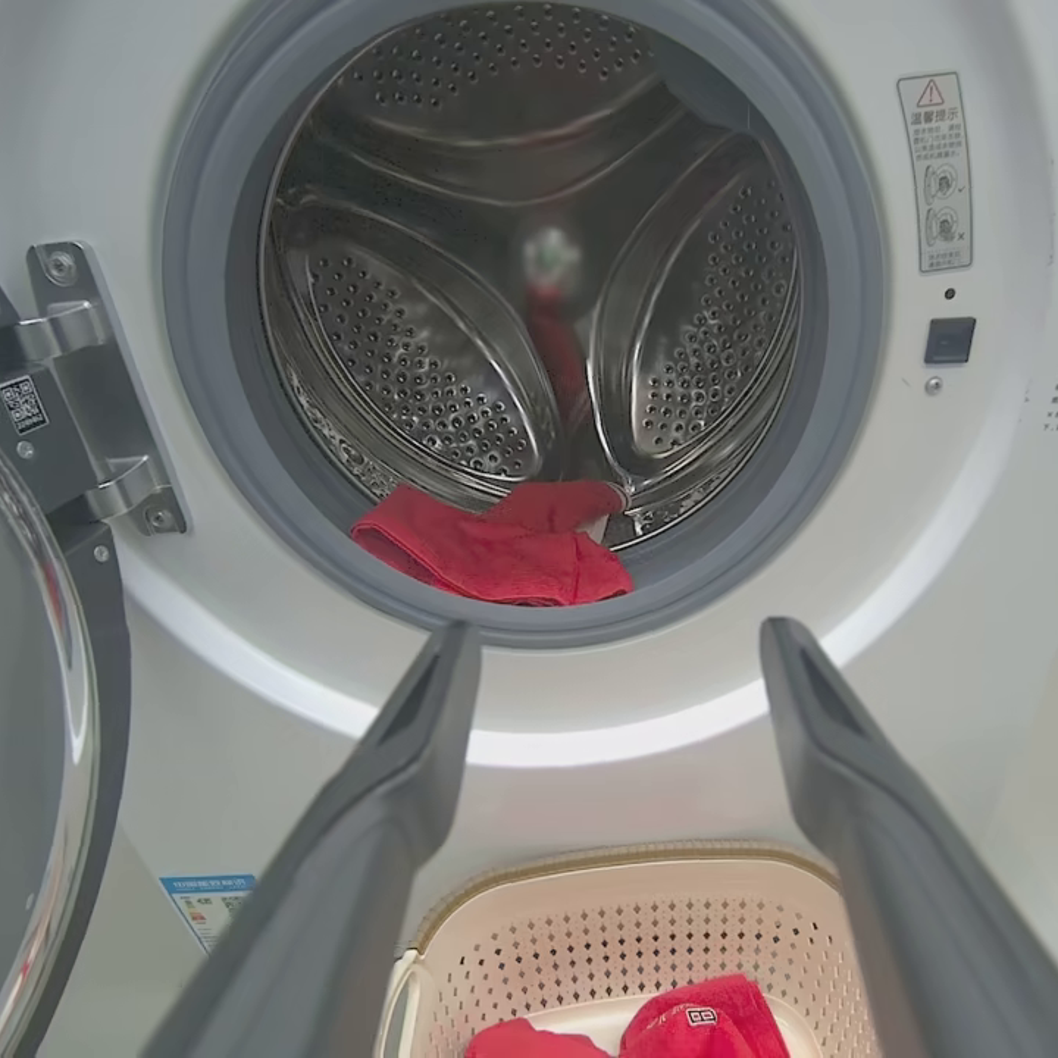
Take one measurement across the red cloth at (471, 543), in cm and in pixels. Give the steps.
Physical span ≈ 12.8 cm
Endpoints: (359, 543), (600, 543)
Span in the image = 600 - 359 = 241 px
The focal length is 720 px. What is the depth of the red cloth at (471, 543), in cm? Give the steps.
Distance from the camera = focal length × physical span / span in the image = 720 × 12.8 / 241 = 38.2 cm
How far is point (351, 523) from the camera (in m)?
0.367
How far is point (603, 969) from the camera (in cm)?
48.5
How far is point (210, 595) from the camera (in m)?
0.368
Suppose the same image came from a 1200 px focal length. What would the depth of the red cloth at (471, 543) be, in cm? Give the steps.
Distance from the camera = focal length × physical span / span in the image = 1200 × 12.8 / 241 = 63.7 cm
